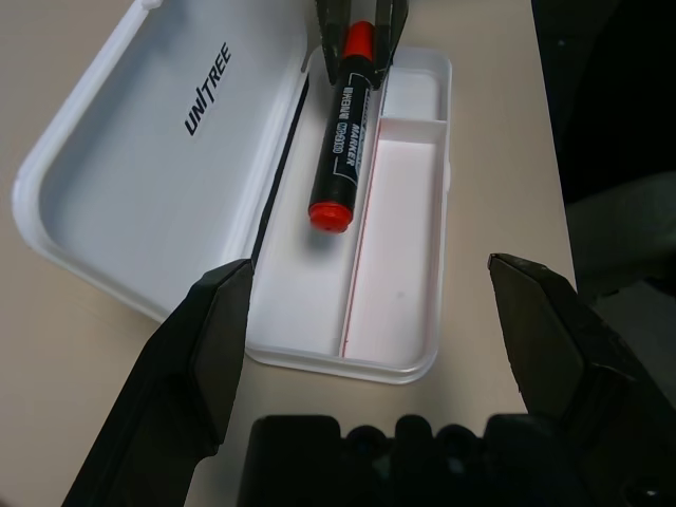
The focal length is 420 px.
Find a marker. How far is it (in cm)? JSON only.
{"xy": [334, 189], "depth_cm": 17.0}
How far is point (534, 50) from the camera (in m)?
0.28
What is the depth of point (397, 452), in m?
0.06
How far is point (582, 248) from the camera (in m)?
0.38
